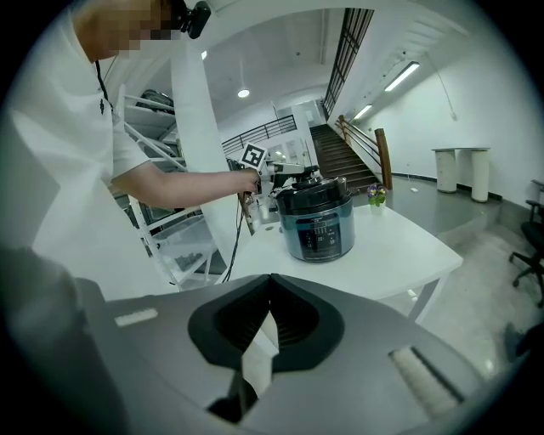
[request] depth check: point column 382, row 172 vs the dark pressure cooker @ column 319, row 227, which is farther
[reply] point column 382, row 172
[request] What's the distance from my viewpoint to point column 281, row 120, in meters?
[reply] 5.72
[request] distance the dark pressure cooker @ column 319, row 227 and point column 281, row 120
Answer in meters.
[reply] 7.22
